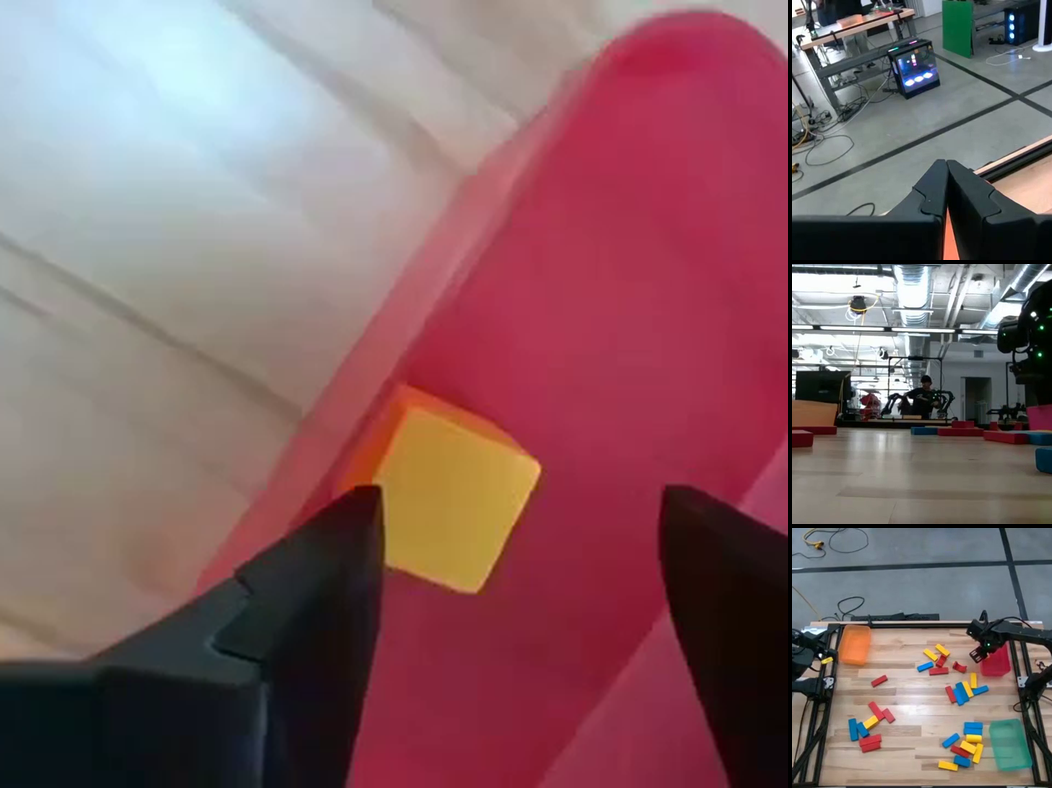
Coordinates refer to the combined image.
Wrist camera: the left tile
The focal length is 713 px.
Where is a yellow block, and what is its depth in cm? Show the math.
Position in the image: (447, 518)
Edge pixels: (352, 449), (511, 532)
Apparent span = sqrt((511 - 352)**2 + (532 - 449)**2) = 179 px
Physical span ~ 3.5 cm
Distance = focal length * physical span / apparent span = 713 * 3.5 / 179 = 13.9 cm
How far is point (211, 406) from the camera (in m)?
0.152
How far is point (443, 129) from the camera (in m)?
0.150
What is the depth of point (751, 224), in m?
0.162
